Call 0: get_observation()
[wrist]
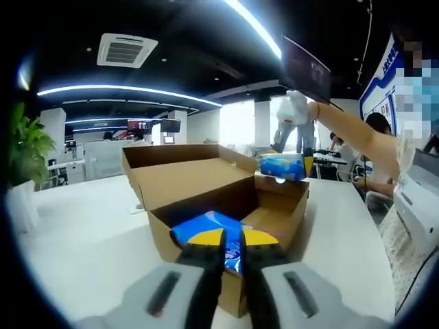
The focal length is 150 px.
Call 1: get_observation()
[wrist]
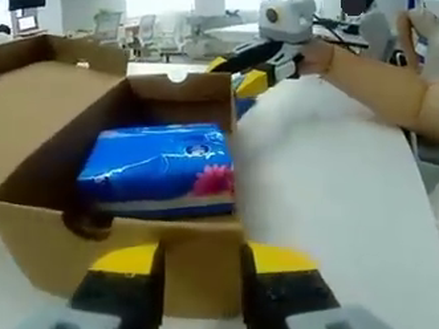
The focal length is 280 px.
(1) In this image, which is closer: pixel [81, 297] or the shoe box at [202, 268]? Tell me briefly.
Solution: I'd say pixel [81, 297].
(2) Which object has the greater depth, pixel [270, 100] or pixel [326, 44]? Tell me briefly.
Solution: Pixel [270, 100] is the farther one.
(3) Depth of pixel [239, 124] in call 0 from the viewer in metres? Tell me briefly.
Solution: Estimated at 5.02 meters.
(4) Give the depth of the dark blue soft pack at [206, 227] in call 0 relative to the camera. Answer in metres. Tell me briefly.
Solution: The depth is 0.20 meters.
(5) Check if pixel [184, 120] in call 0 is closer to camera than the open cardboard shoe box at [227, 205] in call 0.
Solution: no
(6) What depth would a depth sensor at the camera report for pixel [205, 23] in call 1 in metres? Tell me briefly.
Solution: About 4.02 meters from the camera.
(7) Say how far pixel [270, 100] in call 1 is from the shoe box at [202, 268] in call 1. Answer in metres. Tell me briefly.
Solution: Somewhere around 0.47 meters.
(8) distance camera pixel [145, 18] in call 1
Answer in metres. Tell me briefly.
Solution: 3.87 meters from the camera.
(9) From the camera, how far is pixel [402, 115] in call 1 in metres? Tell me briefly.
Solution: I'd estimate 0.40 meters.
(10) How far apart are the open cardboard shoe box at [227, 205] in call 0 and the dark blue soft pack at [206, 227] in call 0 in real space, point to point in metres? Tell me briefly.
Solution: They're about 0.11 meters apart.
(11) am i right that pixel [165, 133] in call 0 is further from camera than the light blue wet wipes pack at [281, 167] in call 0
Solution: yes
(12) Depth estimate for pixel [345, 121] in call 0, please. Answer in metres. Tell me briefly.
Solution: The camera is 0.28 meters from pixel [345, 121] in call 0.
